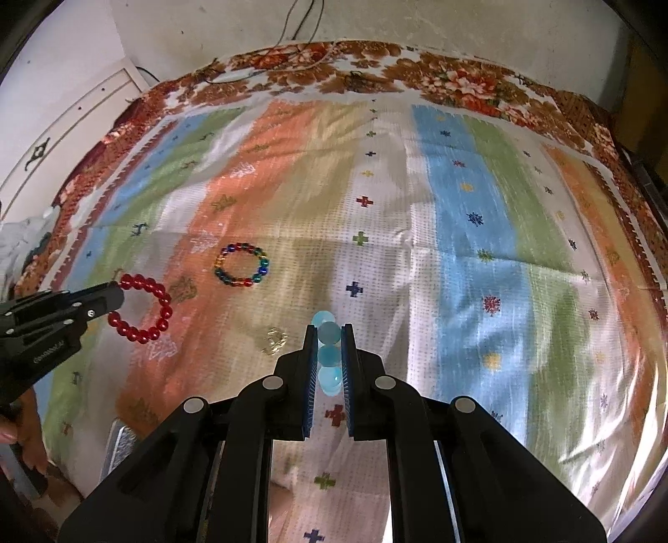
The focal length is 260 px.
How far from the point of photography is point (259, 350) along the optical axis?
0.716 ft

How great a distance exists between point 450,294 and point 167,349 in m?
0.294

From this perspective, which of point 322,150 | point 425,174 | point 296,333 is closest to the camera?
point 296,333

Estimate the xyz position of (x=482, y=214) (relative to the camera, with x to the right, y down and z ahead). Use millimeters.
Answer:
(191, -76, 283)

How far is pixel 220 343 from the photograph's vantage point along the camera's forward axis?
0.223 metres

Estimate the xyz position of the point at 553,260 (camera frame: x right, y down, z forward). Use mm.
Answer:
(292, -17, 246)

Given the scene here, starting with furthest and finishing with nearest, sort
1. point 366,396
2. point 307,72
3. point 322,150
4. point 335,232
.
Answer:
point 307,72
point 322,150
point 335,232
point 366,396

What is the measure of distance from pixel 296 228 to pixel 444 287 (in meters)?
0.171

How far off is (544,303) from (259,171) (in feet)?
1.382

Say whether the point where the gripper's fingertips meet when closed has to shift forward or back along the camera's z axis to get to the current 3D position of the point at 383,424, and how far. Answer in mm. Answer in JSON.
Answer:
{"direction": "back", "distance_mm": 66}

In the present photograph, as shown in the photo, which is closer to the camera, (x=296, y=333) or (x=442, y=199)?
(x=296, y=333)

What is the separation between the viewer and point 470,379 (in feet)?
0.628

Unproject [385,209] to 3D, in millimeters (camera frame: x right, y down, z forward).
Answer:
(60, -75, 288)

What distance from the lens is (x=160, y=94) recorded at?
24.88 inches

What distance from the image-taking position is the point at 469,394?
184mm

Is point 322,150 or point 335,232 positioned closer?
point 335,232

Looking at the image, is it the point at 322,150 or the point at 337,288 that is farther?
the point at 322,150

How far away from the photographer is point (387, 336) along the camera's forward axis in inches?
8.55

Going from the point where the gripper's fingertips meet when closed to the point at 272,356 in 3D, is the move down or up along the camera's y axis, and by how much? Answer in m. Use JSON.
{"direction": "down", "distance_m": 0.037}

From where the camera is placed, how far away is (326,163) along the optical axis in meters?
0.350

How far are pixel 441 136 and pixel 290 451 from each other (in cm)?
50.9

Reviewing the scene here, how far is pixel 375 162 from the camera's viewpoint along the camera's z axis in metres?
0.341

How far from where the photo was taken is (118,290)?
150mm

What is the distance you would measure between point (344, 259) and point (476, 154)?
32.1cm

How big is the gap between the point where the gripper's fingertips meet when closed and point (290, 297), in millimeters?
125

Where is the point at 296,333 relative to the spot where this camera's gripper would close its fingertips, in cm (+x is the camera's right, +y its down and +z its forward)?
(-3.4, 1.8, 9.7)

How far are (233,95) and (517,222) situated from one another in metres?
0.755
